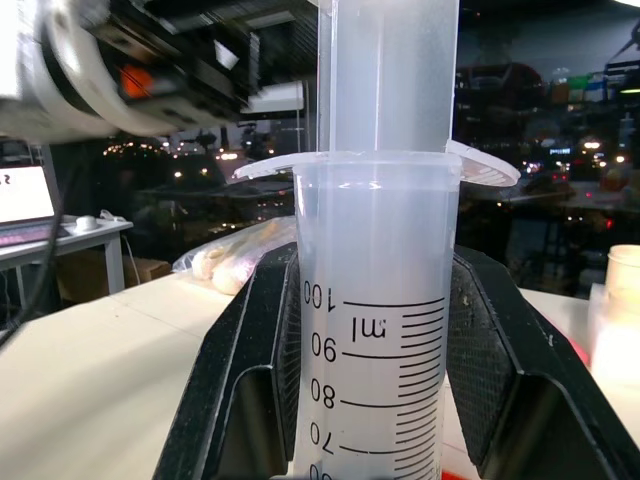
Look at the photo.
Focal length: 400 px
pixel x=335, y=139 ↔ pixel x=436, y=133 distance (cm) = 2
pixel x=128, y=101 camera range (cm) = 15
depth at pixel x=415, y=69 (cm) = 7
